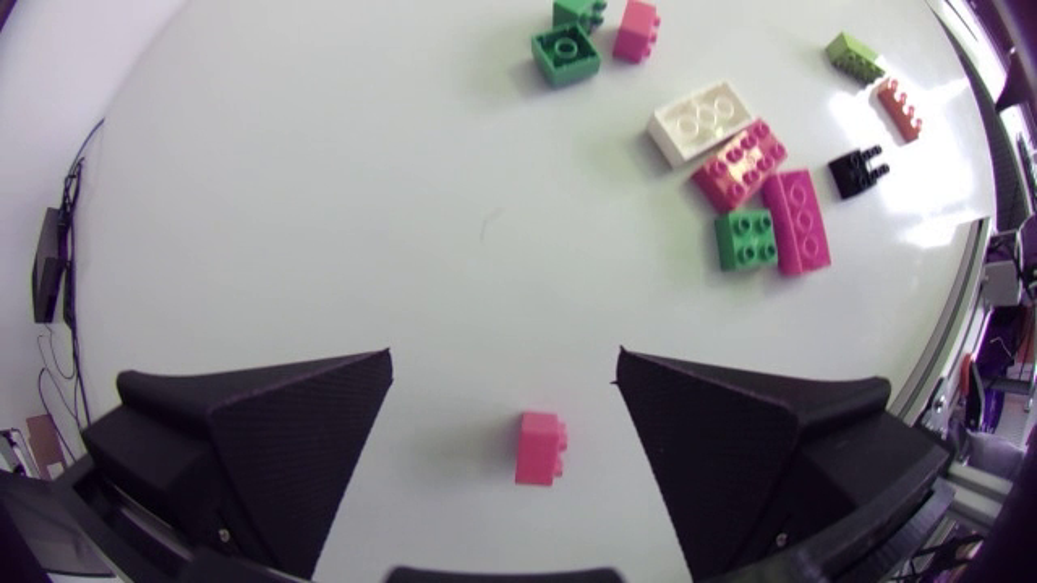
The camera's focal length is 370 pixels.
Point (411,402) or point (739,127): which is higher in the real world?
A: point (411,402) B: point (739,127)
B
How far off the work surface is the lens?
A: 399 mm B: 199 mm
B
